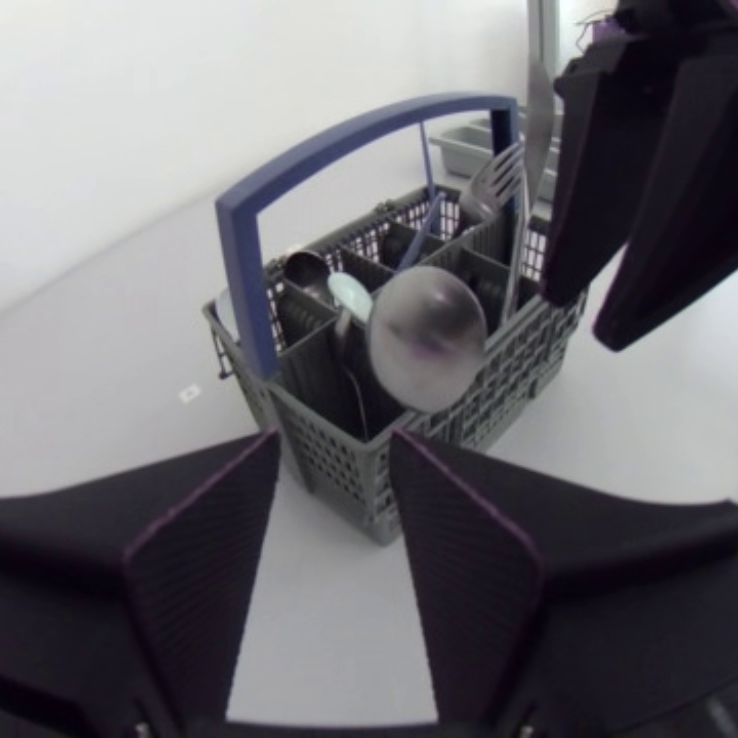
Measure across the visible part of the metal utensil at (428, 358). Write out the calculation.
Real size ≈ 5.3 cm
Edges: (428, 267), (428, 413)
Apparent size = 413 - 267 = 146 px
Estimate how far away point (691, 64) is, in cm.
7.2
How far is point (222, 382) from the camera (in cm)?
39.7
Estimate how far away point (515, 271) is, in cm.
27.4
